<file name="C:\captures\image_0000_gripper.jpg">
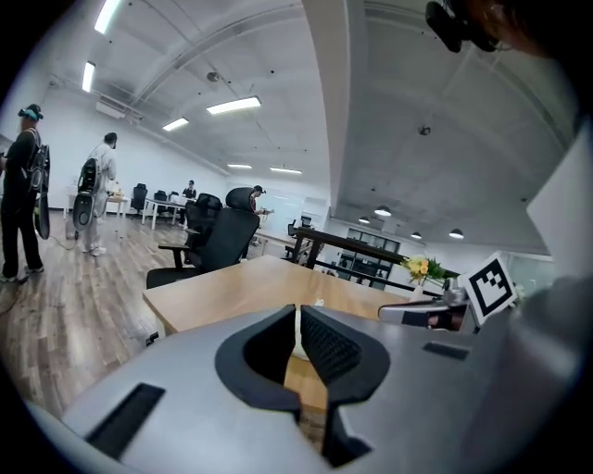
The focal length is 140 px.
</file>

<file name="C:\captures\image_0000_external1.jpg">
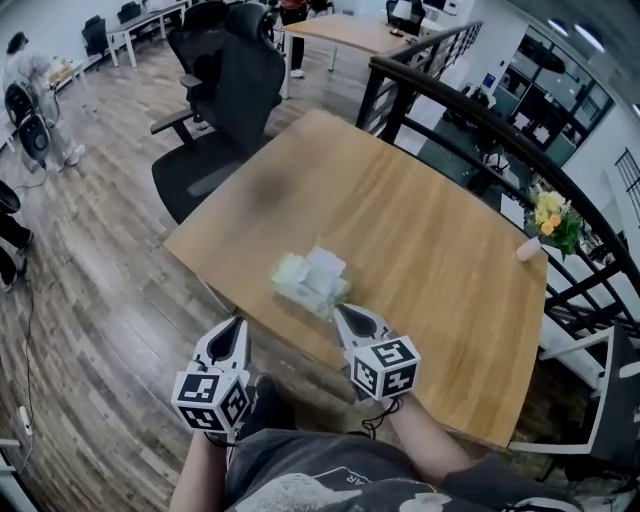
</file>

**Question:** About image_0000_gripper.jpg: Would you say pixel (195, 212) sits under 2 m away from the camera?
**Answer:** yep

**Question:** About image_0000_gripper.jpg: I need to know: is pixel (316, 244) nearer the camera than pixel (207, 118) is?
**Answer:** yep

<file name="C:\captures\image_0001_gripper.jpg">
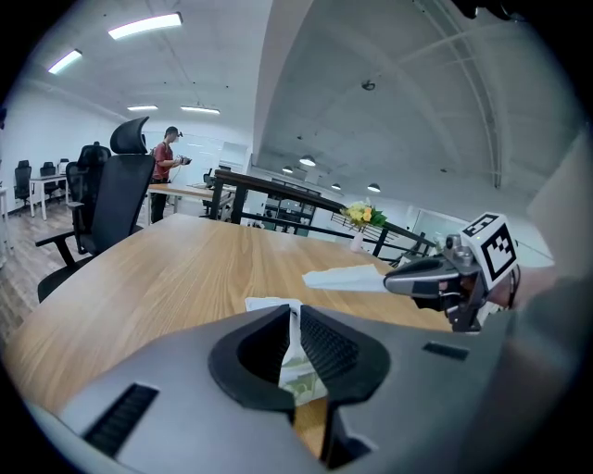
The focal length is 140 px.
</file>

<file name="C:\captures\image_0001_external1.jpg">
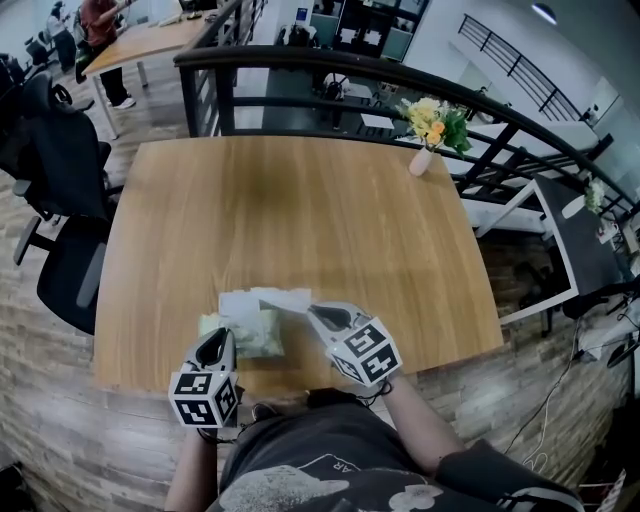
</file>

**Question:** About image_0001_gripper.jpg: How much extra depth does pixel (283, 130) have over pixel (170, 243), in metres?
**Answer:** Depth difference is 3.78 m.

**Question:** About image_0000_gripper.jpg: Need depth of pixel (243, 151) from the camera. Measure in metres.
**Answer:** I'd estimate 5.07 m.

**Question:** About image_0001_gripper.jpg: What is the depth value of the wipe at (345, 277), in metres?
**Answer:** It's about 0.20 m away.

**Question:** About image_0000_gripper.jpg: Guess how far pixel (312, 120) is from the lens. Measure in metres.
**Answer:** Pixel (312, 120) sits about 2.90 m away.

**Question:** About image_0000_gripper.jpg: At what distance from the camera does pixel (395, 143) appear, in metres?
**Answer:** About 2.43 m.

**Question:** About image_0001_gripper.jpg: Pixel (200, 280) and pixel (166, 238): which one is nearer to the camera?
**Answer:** Looks like pixel (200, 280).

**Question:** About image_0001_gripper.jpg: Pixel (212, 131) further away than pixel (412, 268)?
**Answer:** yep

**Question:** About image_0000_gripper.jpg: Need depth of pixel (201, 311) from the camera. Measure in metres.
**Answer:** Around 0.28 m.

